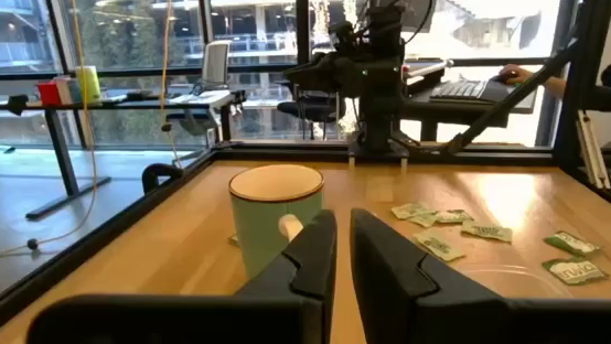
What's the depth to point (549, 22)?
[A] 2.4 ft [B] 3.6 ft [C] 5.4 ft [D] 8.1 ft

[D]

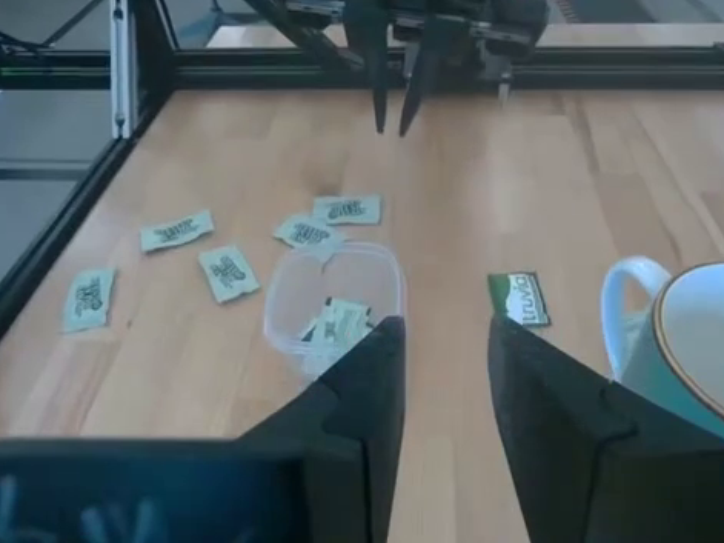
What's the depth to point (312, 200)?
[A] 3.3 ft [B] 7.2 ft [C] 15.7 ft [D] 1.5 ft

[D]

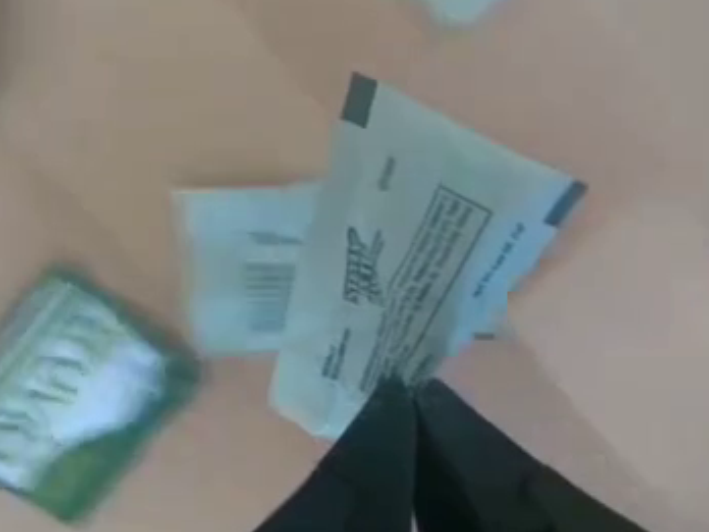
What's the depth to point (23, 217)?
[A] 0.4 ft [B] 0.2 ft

[A]

